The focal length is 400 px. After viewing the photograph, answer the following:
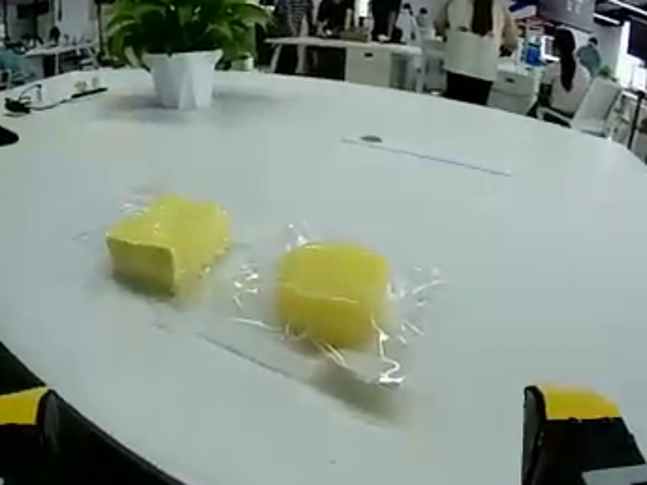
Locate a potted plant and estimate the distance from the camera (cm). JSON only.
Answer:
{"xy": [189, 17], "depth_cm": 67.3}

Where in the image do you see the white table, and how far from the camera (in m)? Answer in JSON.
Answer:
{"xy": [572, 286], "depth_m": 0.335}

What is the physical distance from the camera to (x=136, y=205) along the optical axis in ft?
1.373

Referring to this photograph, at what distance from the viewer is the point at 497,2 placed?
2.106 meters

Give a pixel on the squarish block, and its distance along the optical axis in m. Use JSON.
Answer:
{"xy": [170, 241], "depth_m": 0.288}

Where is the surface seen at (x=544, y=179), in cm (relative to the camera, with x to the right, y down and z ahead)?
(36.9, -9.9, 58.0)

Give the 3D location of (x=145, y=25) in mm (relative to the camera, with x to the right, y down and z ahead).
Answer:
(-367, -454, 679)

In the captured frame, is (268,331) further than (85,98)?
No

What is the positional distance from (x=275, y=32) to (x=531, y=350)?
394.4 cm

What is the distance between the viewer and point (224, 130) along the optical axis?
67.4 cm

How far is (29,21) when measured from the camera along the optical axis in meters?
4.474

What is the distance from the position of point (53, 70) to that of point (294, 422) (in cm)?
640.0

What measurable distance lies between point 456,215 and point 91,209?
0.426 meters

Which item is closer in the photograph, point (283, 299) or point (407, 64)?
point (283, 299)

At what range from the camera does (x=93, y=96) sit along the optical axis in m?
0.968

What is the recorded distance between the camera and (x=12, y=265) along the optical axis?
0.980 feet

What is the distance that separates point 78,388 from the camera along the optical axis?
0.207 metres

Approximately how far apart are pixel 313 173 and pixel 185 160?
189 millimetres

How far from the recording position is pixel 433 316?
297 mm

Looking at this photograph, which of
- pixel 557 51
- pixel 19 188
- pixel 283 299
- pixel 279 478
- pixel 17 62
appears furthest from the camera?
pixel 17 62
